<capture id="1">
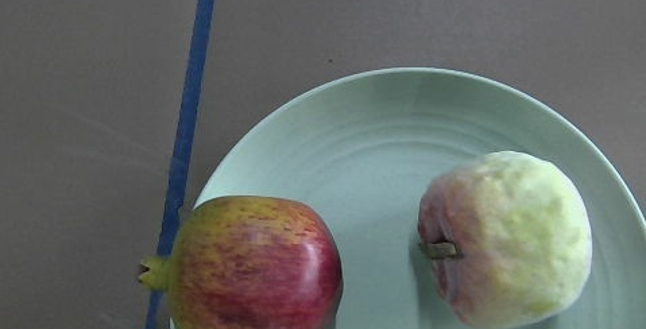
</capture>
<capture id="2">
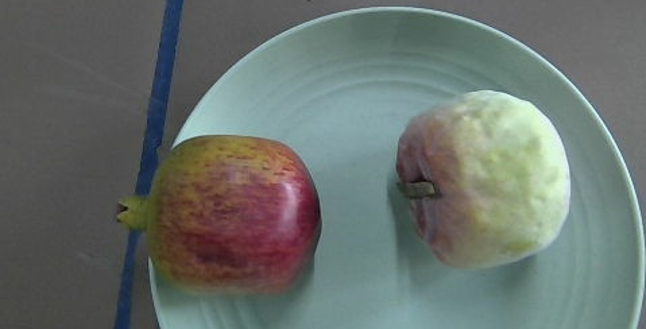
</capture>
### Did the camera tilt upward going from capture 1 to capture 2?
no

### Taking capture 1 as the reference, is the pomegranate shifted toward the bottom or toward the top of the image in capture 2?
toward the top

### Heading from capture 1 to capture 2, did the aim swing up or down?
down

